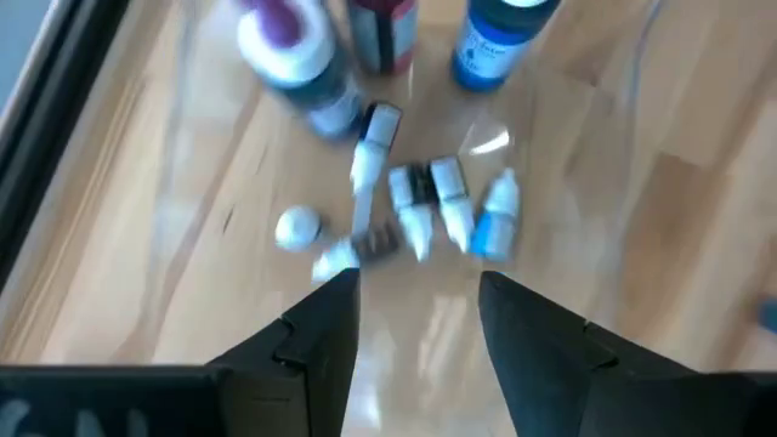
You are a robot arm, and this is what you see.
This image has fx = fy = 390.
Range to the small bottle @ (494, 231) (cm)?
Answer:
approximately 20.5 cm
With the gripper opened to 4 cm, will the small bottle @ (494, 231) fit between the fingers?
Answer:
yes
